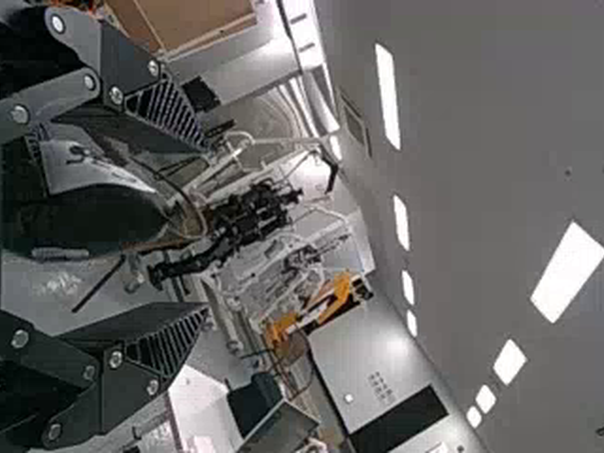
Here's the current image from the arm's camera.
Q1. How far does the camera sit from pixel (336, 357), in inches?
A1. 321.7 inches

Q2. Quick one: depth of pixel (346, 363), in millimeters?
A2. 8138 millimeters

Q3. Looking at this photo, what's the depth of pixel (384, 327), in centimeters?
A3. 829.7 centimeters

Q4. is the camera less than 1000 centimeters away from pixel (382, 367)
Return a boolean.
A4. true

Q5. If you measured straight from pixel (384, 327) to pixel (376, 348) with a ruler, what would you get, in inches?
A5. 17.4 inches

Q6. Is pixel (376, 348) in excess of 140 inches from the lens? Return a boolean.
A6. true

